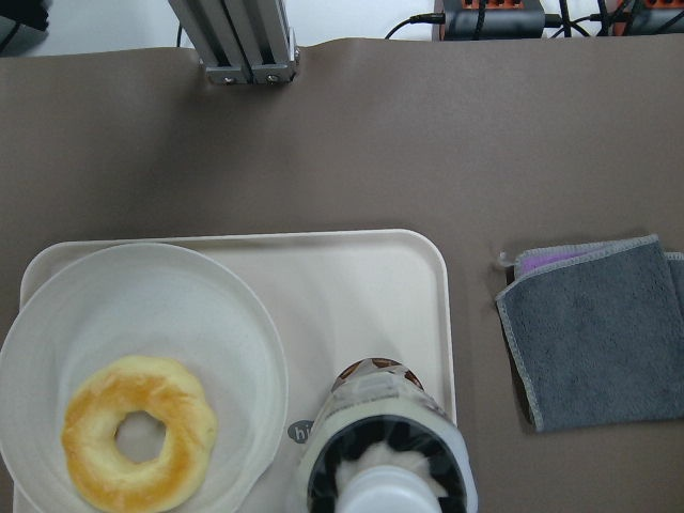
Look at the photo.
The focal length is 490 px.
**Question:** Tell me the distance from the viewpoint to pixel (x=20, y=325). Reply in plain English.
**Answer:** 34.8 cm from the camera.

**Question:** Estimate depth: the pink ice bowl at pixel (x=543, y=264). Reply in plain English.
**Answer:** This photo doesn't show any pink ice bowl.

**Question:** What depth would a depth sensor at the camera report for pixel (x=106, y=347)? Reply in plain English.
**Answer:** Roughly 36.4 cm.

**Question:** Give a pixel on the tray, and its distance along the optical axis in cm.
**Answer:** (x=353, y=278), 37.0 cm

